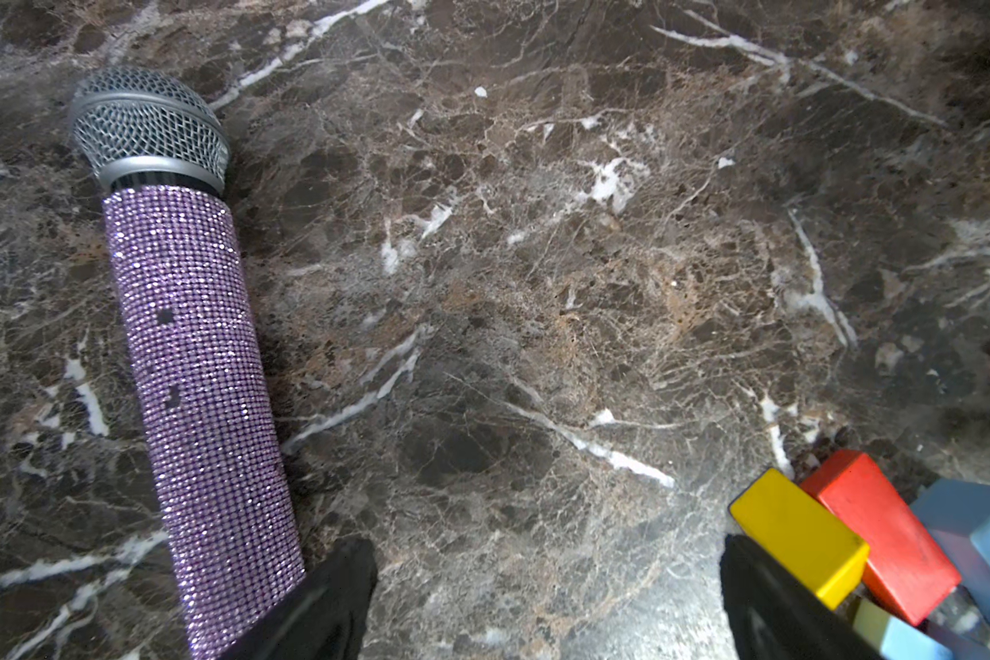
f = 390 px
best vertical move in the frame to get closer to the low blue block @ <908, 649>: down
If the robot picked up the purple glitter microphone, it would carry it to the yellow block @ <801, 534> by moving it to the right in the frame.
To reach the purple glitter microphone, the low blue block @ <908, 649> would have to move horizontally in the image, toward the left.
